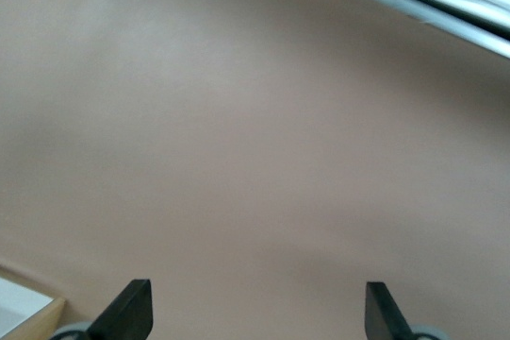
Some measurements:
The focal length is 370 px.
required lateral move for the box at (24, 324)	left
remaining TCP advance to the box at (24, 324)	26.0 cm
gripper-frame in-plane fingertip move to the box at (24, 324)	left 30.4 cm / down 17.5 cm
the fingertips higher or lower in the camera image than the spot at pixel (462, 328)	higher
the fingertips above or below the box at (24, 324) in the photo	above
